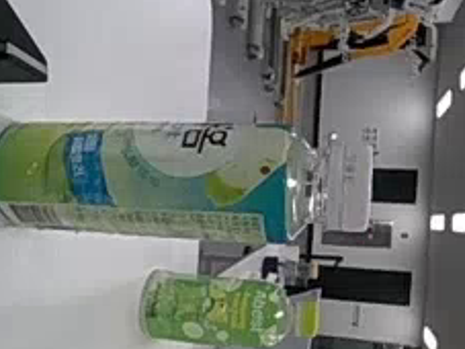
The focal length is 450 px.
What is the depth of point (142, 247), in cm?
40.3
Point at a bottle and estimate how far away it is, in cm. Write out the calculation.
Position in the image: (199, 311)
Edges: (143, 304), (318, 320)
Apparent size = sqrt((318 - 143)**2 + (320 - 304)**2) = 176 px
True size ~ 15.5 cm
Depth = focal length * true size / apparent size = 450 * 15.5 / 176 = 39.6 cm
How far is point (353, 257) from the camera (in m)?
9.687
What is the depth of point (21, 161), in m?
0.221
